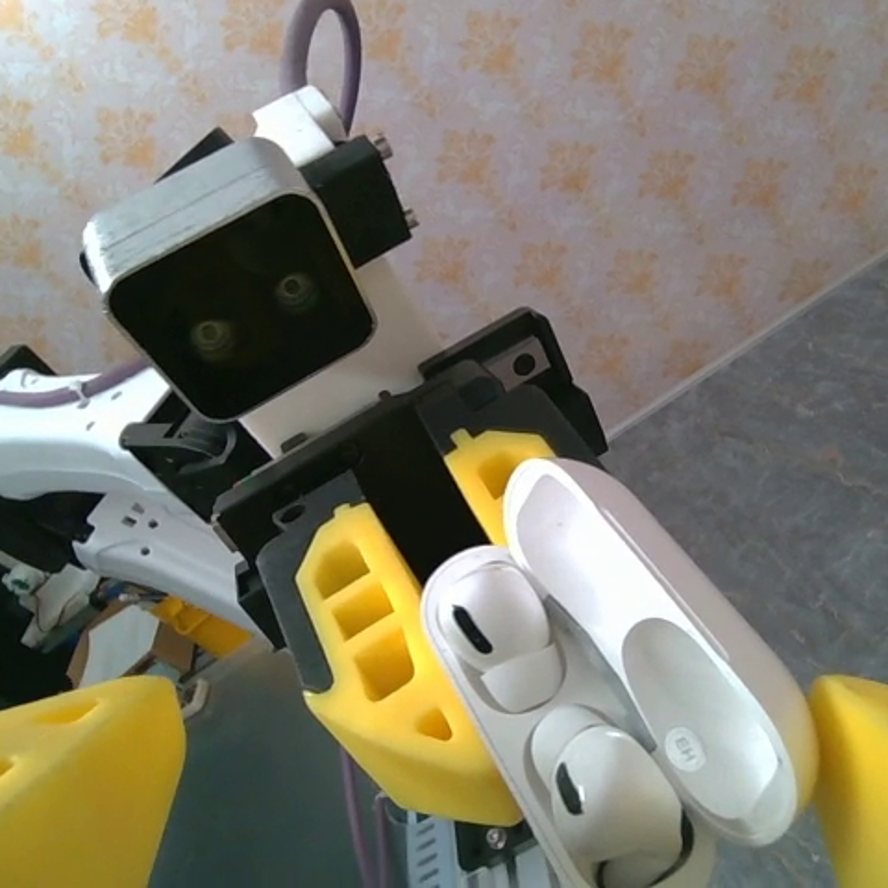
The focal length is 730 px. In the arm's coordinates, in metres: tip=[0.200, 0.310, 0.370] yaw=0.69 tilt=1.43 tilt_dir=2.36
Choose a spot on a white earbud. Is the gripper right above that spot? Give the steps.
White earbud: at (493, 620)
Spot straight below the gripper: (543, 756)
Gap right in the image ≈ 0.000 m
Gap up in the image ≈ 0.014 m
Image right, in the arm's axes = (cos(yaw), sin(yaw)) = (cos(0.69), sin(0.69)) = (0.771, 0.637)
Image up, in the arm's axes = (-sin(yaw), cos(yaw)) = (-0.637, 0.771)
Move = gap right · image right + gap up · image up = 0.000 · (0.771, 0.637) + 0.014 · (-0.637, 0.771) = (-0.009, 0.011) m
New position = tip + move = (0.200, 0.310) + (-0.009, 0.011) = (0.191, 0.321) m
Distance to move = √((-0.009)² + 0.011²) = 0.014 m
Lined up (within 0.02 m)? 0.014 < 0.02, so yes
